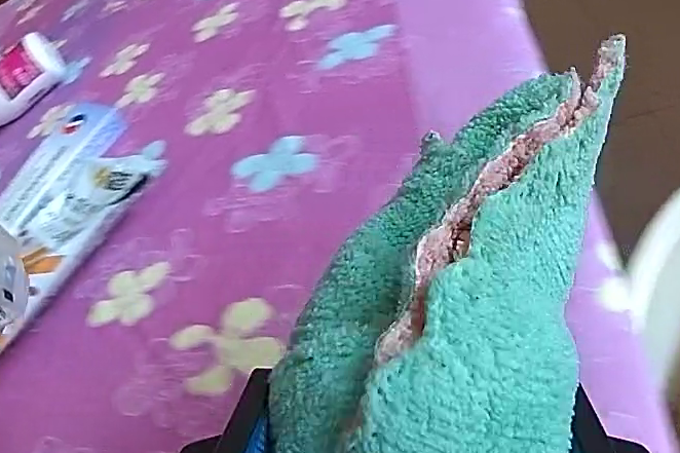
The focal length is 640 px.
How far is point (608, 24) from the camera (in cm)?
101.8
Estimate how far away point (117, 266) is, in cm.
29.3
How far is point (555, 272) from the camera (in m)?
0.106
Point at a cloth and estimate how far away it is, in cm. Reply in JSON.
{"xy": [458, 321], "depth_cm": 9.2}
